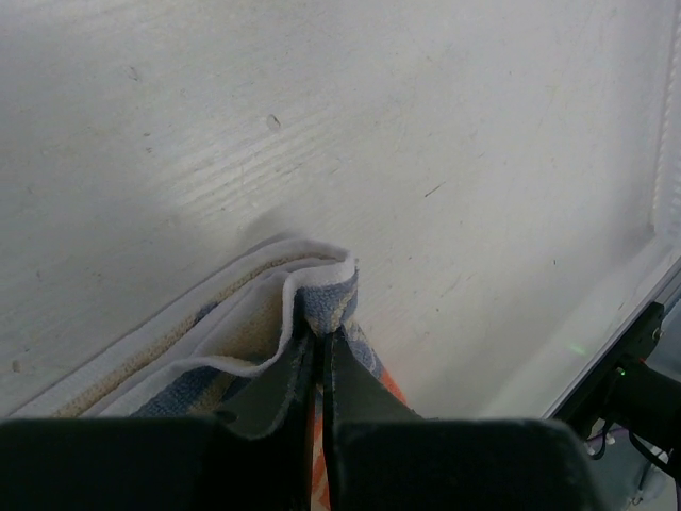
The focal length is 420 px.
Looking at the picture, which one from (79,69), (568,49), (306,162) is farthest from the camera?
(568,49)

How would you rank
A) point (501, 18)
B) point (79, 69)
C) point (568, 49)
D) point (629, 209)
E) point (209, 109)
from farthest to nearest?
point (629, 209) → point (568, 49) → point (501, 18) → point (209, 109) → point (79, 69)

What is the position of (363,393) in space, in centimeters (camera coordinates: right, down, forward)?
(0.3, 2.7, 8.4)

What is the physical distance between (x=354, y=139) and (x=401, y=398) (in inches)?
5.57

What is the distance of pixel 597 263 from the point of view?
32.2 cm

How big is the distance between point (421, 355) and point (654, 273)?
337 millimetres

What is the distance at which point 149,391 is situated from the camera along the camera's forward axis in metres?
0.130

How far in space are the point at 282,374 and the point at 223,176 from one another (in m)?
0.066

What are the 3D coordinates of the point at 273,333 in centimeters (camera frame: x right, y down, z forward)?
(-2.6, 2.7, 14.8)

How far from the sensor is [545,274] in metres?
0.276

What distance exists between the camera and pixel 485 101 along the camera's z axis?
185mm

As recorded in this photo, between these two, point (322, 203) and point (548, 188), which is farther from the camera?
point (548, 188)

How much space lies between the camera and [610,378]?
0.393 m

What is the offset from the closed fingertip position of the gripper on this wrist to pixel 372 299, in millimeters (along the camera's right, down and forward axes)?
(20, -6, 38)

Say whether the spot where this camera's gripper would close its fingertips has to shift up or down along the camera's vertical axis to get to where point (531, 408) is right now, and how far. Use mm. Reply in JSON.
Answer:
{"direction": "down", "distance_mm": 100}

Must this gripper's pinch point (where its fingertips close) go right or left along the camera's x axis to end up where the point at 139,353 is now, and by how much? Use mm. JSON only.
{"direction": "left", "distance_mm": 56}

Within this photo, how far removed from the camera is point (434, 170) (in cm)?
18.1

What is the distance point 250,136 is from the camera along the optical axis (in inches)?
5.07

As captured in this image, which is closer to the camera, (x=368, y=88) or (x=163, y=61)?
(x=163, y=61)

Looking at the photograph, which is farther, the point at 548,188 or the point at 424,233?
the point at 548,188

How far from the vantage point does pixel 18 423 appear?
0.033m

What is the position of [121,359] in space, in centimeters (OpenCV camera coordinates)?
(-6.9, 3.0, 12.5)

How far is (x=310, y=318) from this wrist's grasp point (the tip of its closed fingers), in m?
0.022

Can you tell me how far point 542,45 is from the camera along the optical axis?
19.4cm

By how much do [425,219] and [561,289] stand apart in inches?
6.60

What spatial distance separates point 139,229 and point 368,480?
0.111 metres

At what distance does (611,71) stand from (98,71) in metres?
0.262
